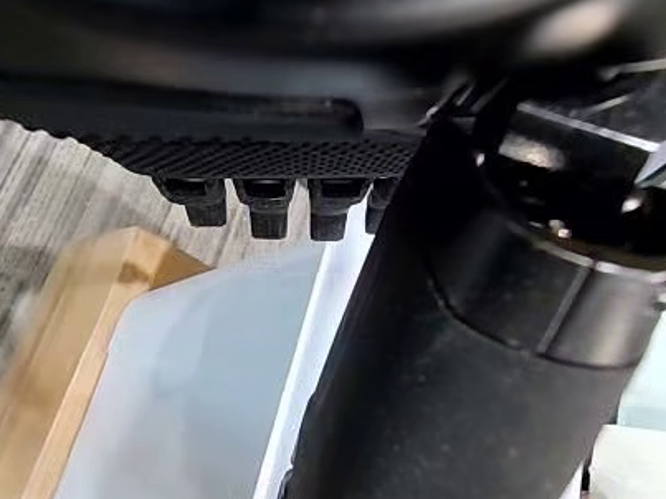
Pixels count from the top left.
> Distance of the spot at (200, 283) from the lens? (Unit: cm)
about 37.2cm
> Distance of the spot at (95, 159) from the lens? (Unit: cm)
about 58.7cm
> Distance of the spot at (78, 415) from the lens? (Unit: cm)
about 42.6cm
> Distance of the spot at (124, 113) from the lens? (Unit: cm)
about 6.7cm
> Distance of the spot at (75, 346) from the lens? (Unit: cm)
about 45.1cm
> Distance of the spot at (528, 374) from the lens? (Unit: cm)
about 6.1cm
